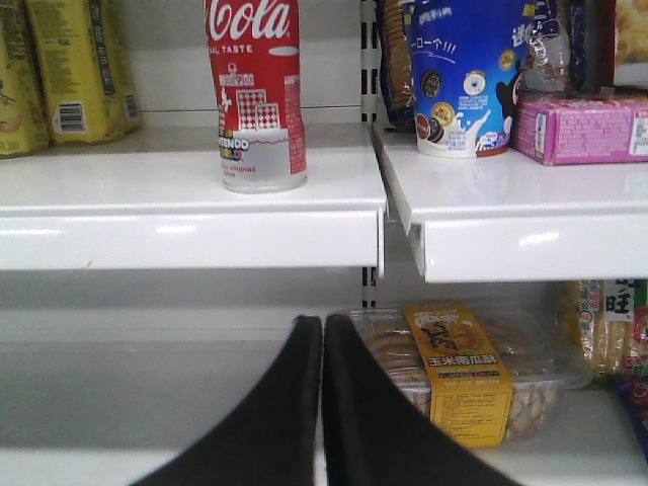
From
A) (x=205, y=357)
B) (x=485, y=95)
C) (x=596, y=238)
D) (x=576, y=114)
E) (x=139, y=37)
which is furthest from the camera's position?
(x=205, y=357)

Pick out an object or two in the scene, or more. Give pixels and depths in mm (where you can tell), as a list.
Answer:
- clear cookie tray (456, 370)
- pink box (577, 127): 312 mm
- blue cup (465, 76): 338 mm
- coke (258, 100): 277 mm

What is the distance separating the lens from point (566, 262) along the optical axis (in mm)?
237

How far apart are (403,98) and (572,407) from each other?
37.6 cm

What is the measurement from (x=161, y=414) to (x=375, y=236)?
0.424 metres

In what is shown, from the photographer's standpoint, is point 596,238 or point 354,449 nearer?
point 354,449

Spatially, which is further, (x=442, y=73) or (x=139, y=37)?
(x=139, y=37)

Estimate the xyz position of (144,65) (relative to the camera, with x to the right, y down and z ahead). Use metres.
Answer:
(-0.207, -0.184, 0.583)

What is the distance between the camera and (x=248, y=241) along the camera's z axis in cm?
26.9

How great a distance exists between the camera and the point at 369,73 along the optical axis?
581 mm

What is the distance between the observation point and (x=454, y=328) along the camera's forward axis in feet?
1.746

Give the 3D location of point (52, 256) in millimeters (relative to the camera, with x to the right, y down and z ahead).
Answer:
(-147, 17, 275)

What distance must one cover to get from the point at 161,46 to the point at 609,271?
20.34 inches

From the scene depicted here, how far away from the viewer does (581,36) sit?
489 mm

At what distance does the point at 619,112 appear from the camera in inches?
12.18

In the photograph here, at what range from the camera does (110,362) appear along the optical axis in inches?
26.48

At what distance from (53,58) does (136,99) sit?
0.124 metres

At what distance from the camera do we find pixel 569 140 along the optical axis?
31.4 cm
